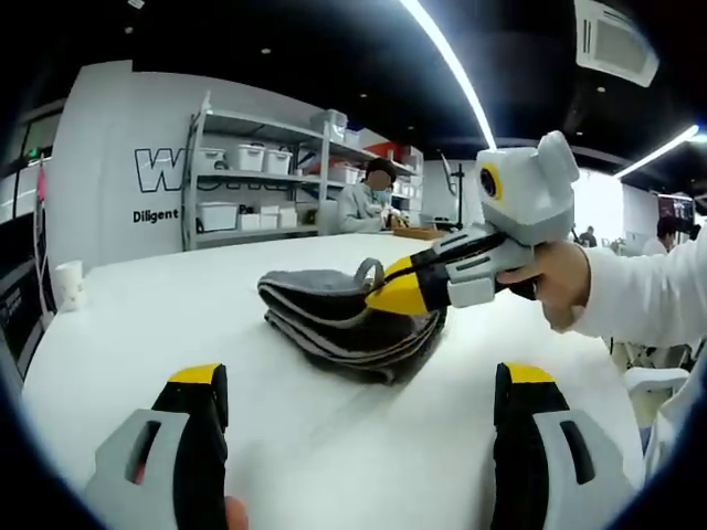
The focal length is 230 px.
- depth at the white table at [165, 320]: 0.247 m.
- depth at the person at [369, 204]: 1.714 m.
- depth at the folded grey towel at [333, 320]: 0.199 m.
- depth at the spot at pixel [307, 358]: 0.224 m.
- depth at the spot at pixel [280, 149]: 2.772 m.
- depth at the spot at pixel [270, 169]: 2.086 m.
